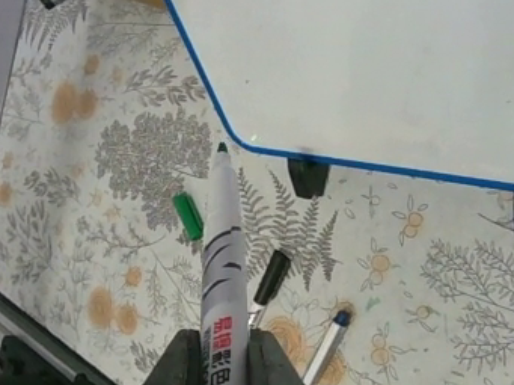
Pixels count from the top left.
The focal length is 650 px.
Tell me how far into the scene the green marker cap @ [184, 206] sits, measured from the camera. Depth: 54.2 cm.
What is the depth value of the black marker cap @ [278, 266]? The black marker cap @ [278, 266] sits about 47.6 cm away.
